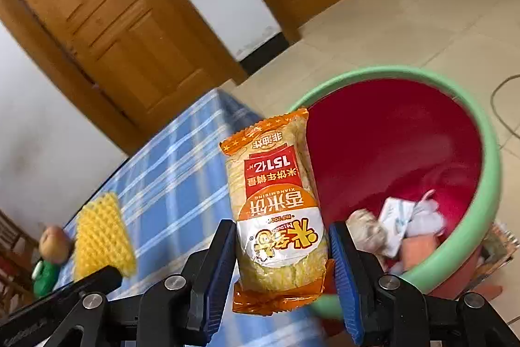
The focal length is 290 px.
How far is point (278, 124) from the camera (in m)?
0.145
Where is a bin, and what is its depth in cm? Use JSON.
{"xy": [489, 161], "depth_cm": 15.2}
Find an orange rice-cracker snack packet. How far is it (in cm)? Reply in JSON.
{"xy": [275, 207], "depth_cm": 11.5}
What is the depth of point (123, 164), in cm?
176.6
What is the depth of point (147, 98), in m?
1.883
